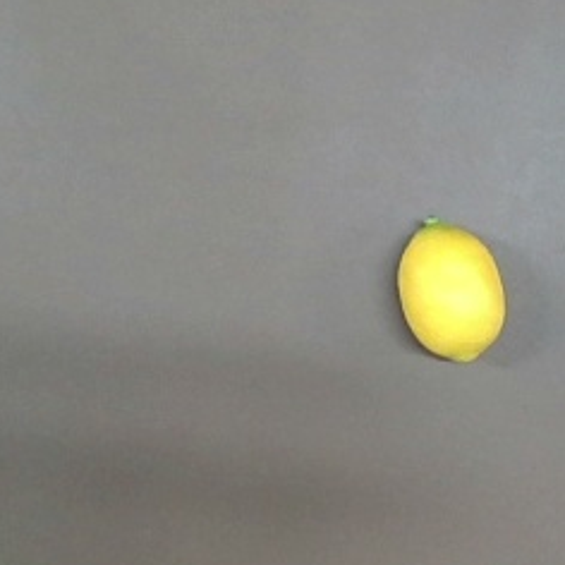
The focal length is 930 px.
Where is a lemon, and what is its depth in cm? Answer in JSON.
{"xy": [451, 288], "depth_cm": 56.9}
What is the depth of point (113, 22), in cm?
61.1
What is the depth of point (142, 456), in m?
0.635
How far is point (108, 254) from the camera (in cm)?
62.4
